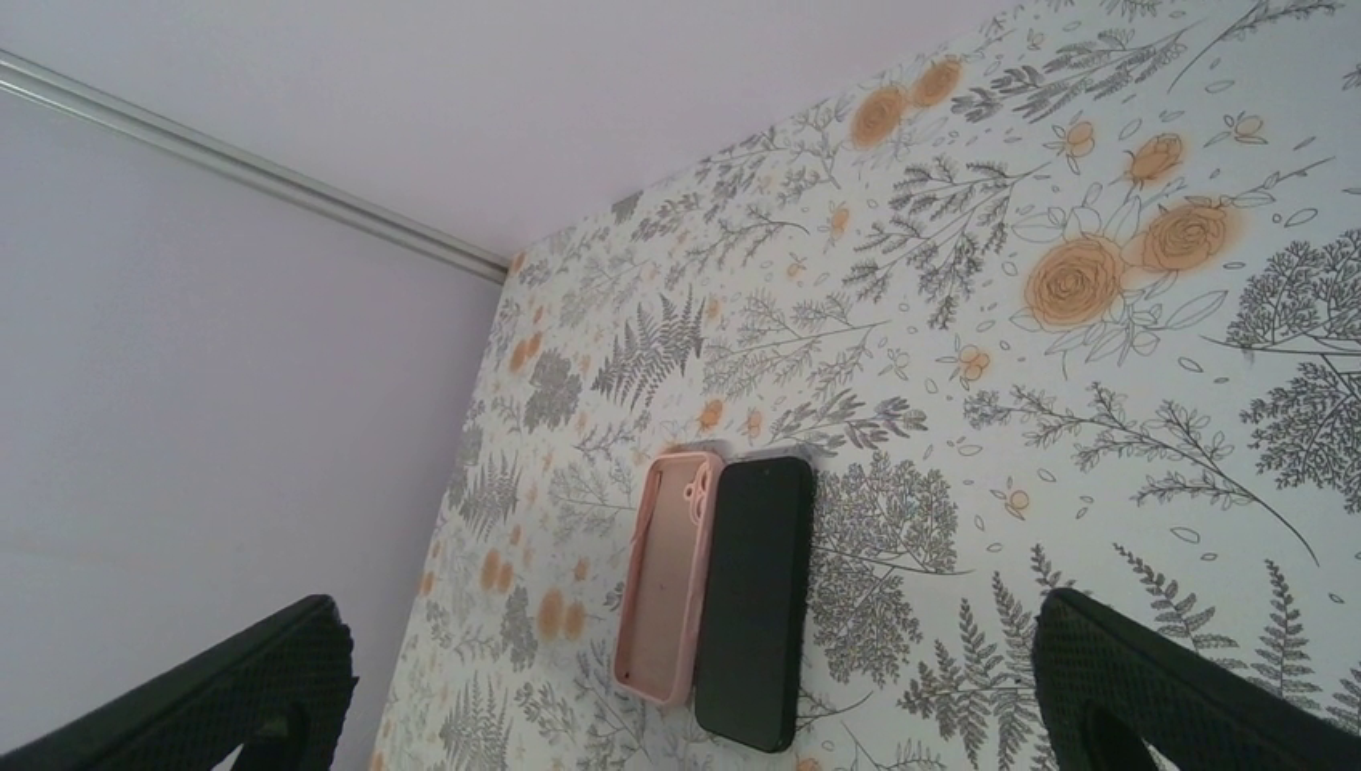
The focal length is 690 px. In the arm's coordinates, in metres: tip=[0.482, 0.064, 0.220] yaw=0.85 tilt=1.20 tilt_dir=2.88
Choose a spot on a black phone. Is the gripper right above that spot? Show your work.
Black phone: at (748, 657)
Going straight down, the gripper lands at: (1225, 733)
Error right in the image ≈ -0.197 m
Error up in the image ≈ 0.049 m
Image right, in the arm's axes = (cos(yaw), sin(yaw)) = (cos(0.85), sin(0.85)) = (0.660, 0.751)
Image up, in the arm's axes = (-sin(yaw), cos(yaw)) = (-0.751, 0.660)
Move = error right × image right + error up × image up = -0.197 × (0.660, 0.751) + 0.049 × (-0.751, 0.660) = (-0.167, -0.116) m
Target = tip + move = (0.482, 0.064) + (-0.167, -0.116) = (0.315, -0.052) m
Distance to move = √((-0.167)² + (-0.116)²) = 0.203 m
Lined up (within 0.02 m)? 0.203 ≥ 0.02, so no
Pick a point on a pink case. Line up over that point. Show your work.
Pink case: at (668, 561)
Going straight down, the gripper lands at: (1225, 733)
Error right in the image ≈ -0.270 m
Error up in the image ≈ 0.118 m
Image right, in the arm's axes = (cos(yaw), sin(yaw)) = (cos(0.85), sin(0.85)) = (0.660, 0.751)
Image up, in the arm's axes = (-sin(yaw), cos(yaw)) = (-0.751, 0.660)
Move = error right × image right + error up × image up = -0.270 × (0.660, 0.751) + 0.118 × (-0.751, 0.660) = (-0.267, -0.125) m
Target = tip + move = (0.482, 0.064) + (-0.267, -0.125) = (0.215, -0.061) m
Distance to move = √((-0.267)² + (-0.125)²) = 0.295 m
Lined up to begin with (within 0.02 m)? 0.295 ≥ 0.02, so no
